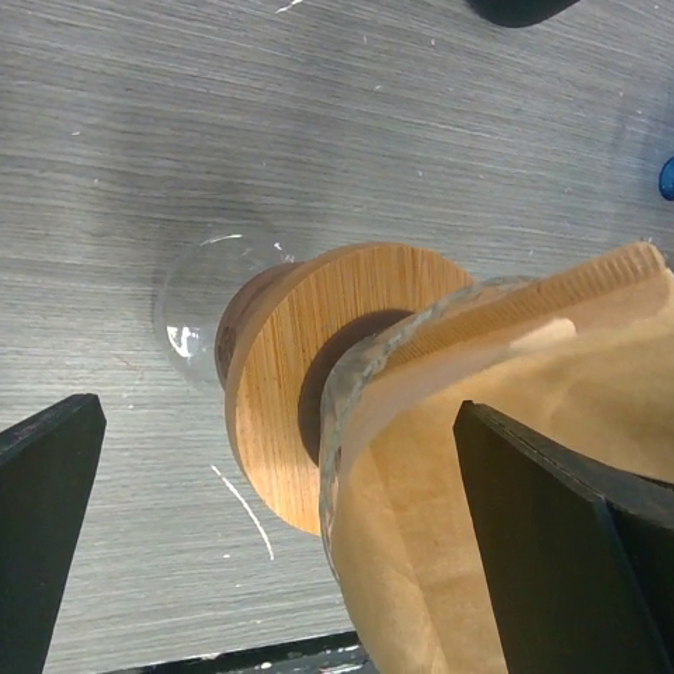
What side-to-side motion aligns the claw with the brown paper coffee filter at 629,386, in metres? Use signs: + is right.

0.085

